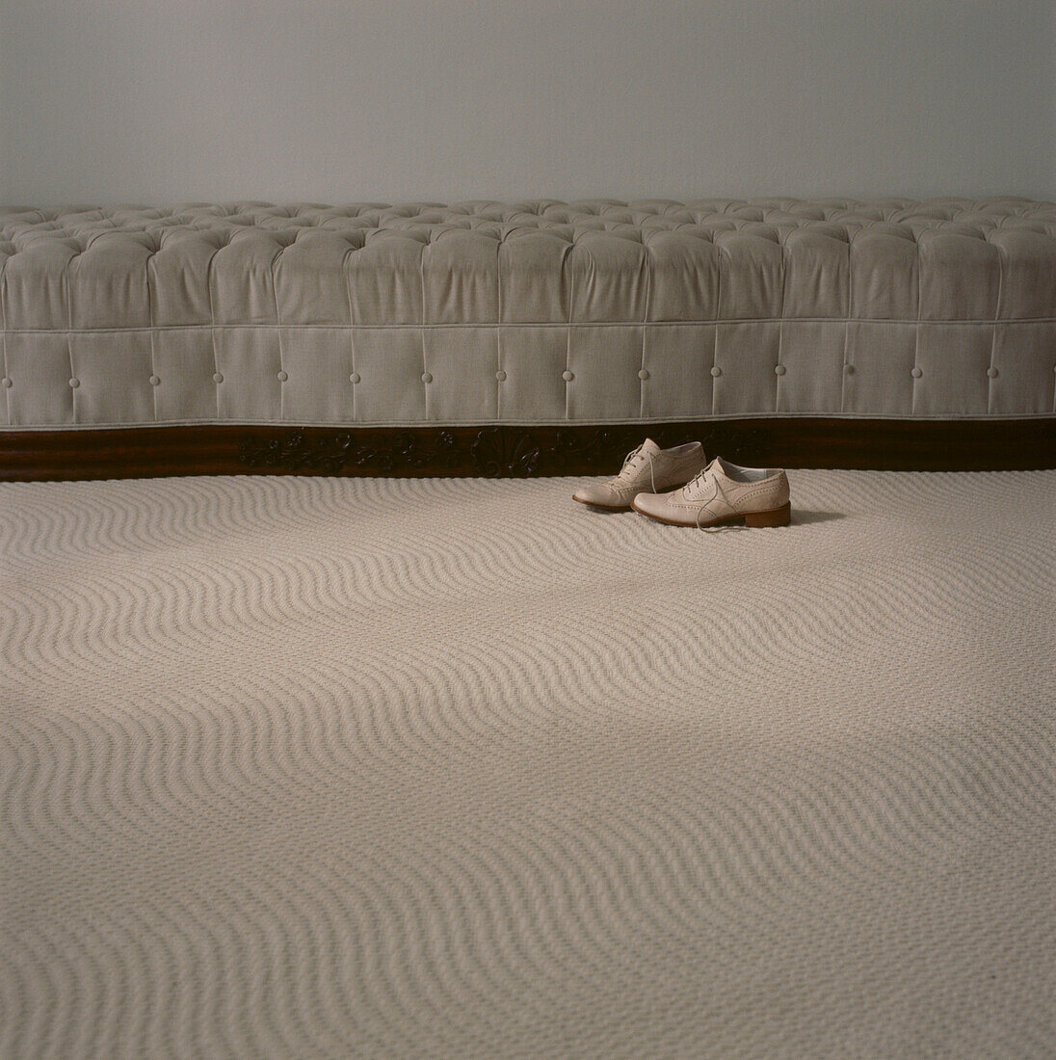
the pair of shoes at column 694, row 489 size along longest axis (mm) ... 350
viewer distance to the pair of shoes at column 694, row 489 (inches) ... 106.9
